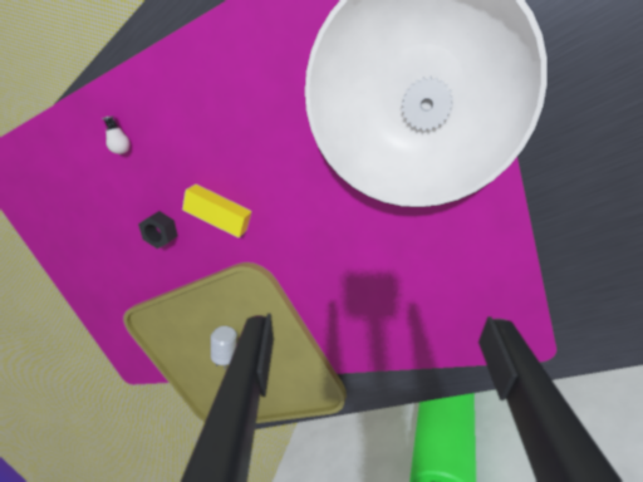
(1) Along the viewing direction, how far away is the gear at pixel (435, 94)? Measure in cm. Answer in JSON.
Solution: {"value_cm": 31.3}
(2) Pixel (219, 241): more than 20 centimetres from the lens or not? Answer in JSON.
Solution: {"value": true}
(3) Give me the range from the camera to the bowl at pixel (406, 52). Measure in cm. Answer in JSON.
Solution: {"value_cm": 31.6}
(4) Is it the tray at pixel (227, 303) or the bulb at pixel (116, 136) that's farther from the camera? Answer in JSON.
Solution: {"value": "tray"}
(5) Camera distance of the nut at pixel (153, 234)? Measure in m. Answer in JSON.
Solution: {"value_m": 0.492}
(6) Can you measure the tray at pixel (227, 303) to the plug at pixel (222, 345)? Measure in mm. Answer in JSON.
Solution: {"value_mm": 55}
